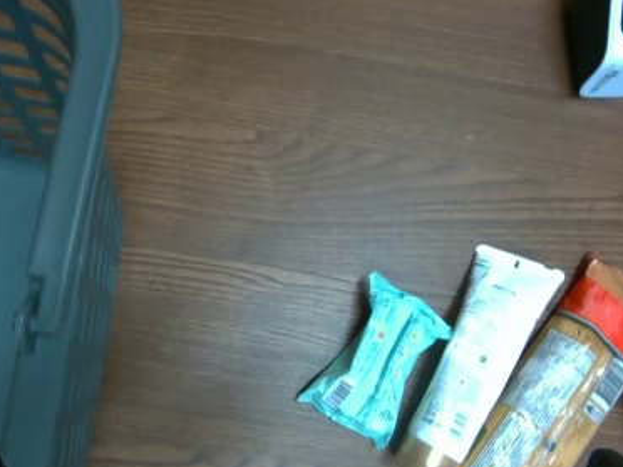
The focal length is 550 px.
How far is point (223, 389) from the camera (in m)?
0.46
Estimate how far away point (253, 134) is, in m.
0.49
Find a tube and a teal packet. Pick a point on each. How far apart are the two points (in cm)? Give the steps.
Tube: at (514, 283), depth ~ 46.6 cm
Teal packet: at (355, 392), depth ~ 43.8 cm
Gap in the image plane ~ 16.6 cm
Depth gap = 46.6 - 43.8 = 2.8 cm
Total distance = sqrt(gap in the image plane**2 + depth gap**2) = sqrt(16.6**2 + 2.8**2) = 16.8 cm
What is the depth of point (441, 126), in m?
0.51
